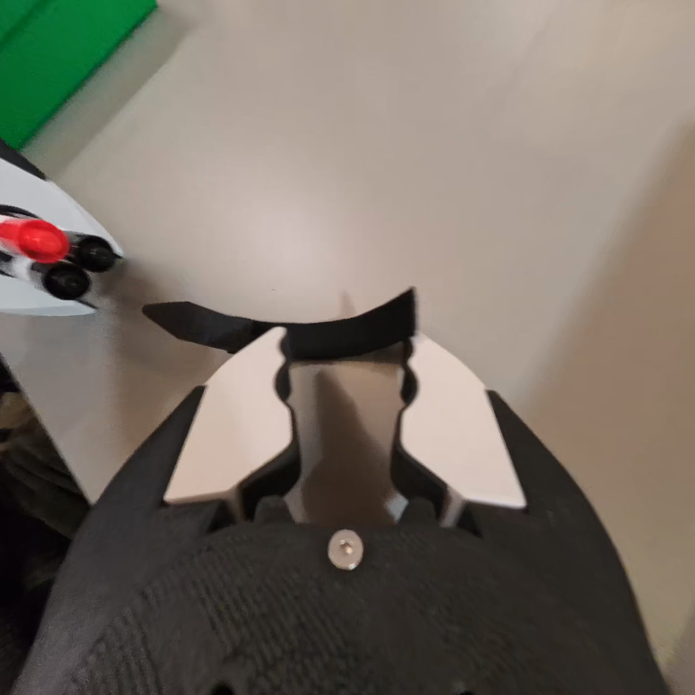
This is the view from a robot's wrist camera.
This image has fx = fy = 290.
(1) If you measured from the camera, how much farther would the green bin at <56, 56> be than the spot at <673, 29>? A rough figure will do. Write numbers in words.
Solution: Thirteen centimetres
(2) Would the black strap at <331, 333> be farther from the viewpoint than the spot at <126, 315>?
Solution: No
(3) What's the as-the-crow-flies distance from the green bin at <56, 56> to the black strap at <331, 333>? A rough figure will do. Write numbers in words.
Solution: Forty-one centimetres
